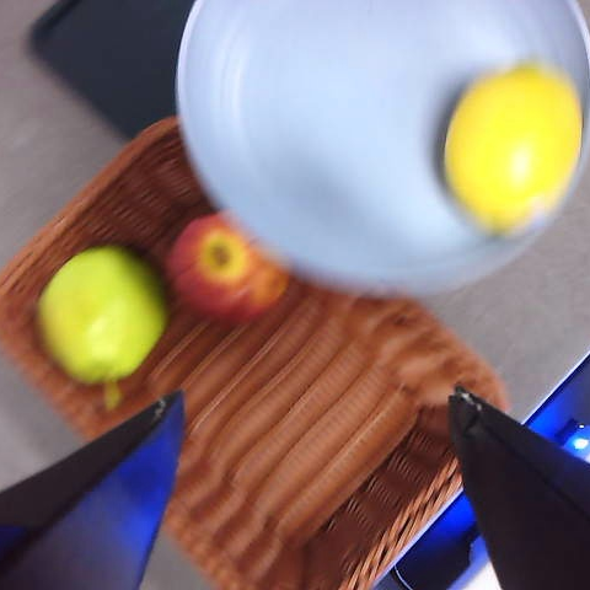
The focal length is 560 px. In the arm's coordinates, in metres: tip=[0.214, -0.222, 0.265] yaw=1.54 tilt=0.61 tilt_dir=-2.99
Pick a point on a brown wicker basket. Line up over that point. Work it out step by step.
Brown wicker basket: at (322, 443)
Where the gripper would land: (367, 424)
Offset right in the picture: about -0.031 m
Offset up in the picture: about -0.011 m
Picture right, in the arm's axes = (cos(yaw), sin(yaw)) = (cos(1.54), sin(1.54)) = (0.031, 1.000)
Picture up, in the arm's axes = (-sin(yaw), cos(yaw)) = (-1.000, 0.031)
Move = offset right * picture right + offset up * picture up = -0.031 * (0.031, 1.000) + (-0.011) * (-1.000, 0.031) = (0.010, -0.031) m
Goal = tip + move = (0.214, -0.222) + (0.010, -0.031) = (0.224, -0.253) m
Distance to move = sqrt(0.010^2 + (-0.031)^2) = 0.033 m
Already lined up (within 0.02 m)? 0.033 >= 0.02, so no
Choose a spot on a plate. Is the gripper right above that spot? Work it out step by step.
Plate: at (322, 134)
Where the gripper would land: (367, 424)
Offset right in the picture: about -0.011 m
Offset up in the picture: about 0.140 m
Picture right, in the arm's axes = (cos(yaw), sin(yaw)) = (cos(1.54), sin(1.54)) = (0.031, 1.000)
Picture up, in the arm's axes = (-sin(yaw), cos(yaw)) = (-1.000, 0.031)
Move = offset right * picture right + offset up * picture up = -0.011 * (0.031, 1.000) + 0.140 * (-1.000, 0.031) = (-0.140, -0.007) m
Goal = tip + move = (0.214, -0.222) + (-0.140, -0.007) = (0.074, -0.229) m
Distance to move = sqrt((-0.140)^2 + (-0.007)^2) = 0.140 m
Lined up (within 0.02 m)? 0.140 >= 0.02, so no
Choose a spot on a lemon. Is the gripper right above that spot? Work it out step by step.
Lemon: at (514, 144)
Where the gripper would land: (367, 424)
Offset right in the picture: about 0.074 m
Offset up in the picture: about 0.116 m
Picture right, in the arm's axes = (cos(yaw), sin(yaw)) = (cos(1.54), sin(1.54)) = (0.031, 1.000)
Picture up, in the arm's axes = (-sin(yaw), cos(yaw)) = (-1.000, 0.031)
Move = offset right * picture right + offset up * picture up = 0.074 * (0.031, 1.000) + 0.116 * (-1.000, 0.031) = (-0.114, 0.078) m
Goal = tip + move = (0.214, -0.222) + (-0.114, 0.078) = (0.100, -0.144) m
Distance to move = sqrt((-0.114)^2 + 0.078^2) = 0.138 m
Lined up (within 0.02 m)? 0.138 >= 0.02, so no
